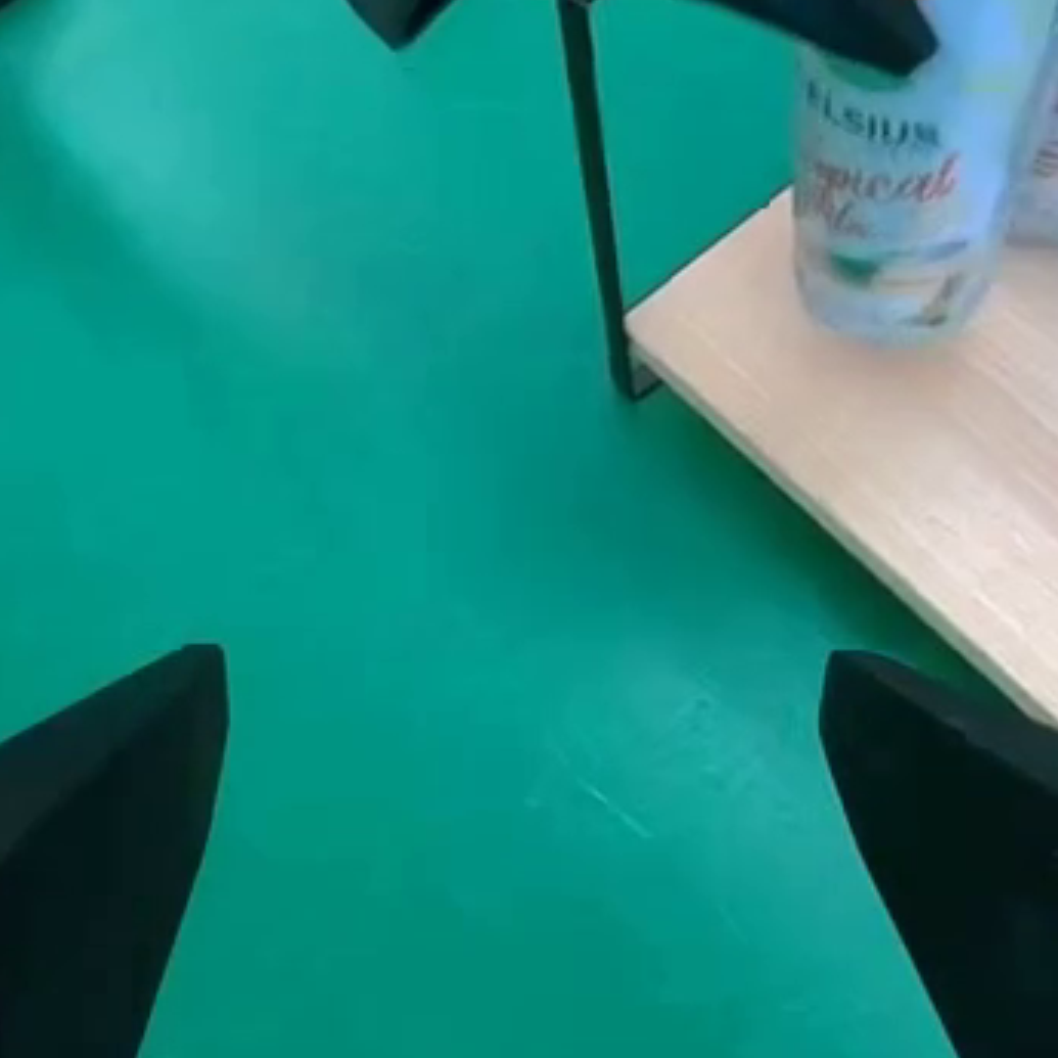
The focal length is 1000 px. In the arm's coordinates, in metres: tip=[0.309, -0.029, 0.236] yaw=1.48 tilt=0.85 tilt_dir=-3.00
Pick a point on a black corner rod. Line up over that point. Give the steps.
Black corner rod: pixel (590, 176)
Where the gripper would land: (661, 908)
Error right in the image ≈ 0.004 m
Error up in the image ≈ 0.186 m
Image right, in the arm's axes = (cos(yaw), sin(yaw)) = (cos(1.48), sin(1.48)) = (0.091, 0.996)
Image up, in the arm's axes = (-sin(yaw), cos(yaw)) = (-0.996, 0.091)
Move = error right × image right + error up × image up = 0.004 × (0.091, 0.996) + 0.186 × (-0.996, 0.091) = (-0.185, 0.021) m
Goal = tip + move = (0.309, -0.029) + (-0.185, 0.021) = (0.124, -0.008) m
Distance to move = √((-0.185)² + 0.021²) = 0.186 m
Lined up to begin with (within 0.02 m)? 0.186 ≥ 0.02, so no
